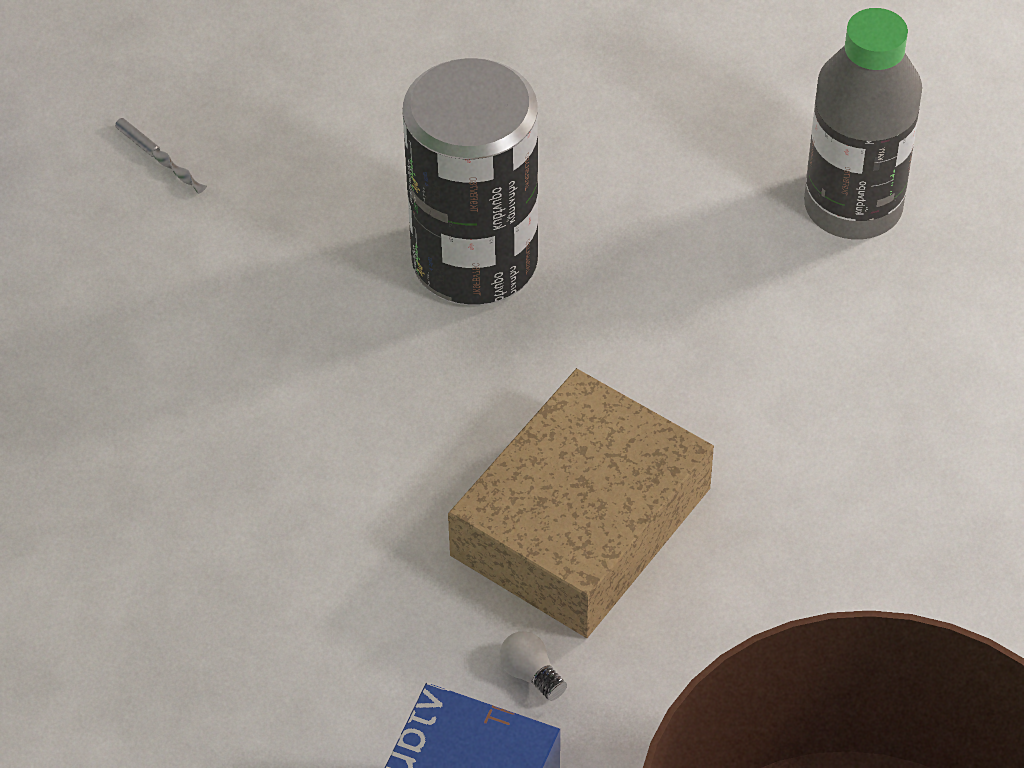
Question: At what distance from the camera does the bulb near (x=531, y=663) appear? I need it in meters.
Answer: 1.27 m

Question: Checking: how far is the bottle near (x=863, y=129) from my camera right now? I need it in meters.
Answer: 1.38 m

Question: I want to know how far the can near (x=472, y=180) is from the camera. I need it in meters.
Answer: 1.34 m

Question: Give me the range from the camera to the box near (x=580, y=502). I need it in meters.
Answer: 1.30 m

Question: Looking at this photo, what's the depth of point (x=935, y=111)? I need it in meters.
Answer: 1.50 m

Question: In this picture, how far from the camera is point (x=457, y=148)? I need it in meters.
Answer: 1.32 m

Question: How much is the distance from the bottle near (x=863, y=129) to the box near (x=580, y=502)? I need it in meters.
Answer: 0.25 m

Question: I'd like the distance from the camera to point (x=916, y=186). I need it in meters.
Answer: 1.47 m

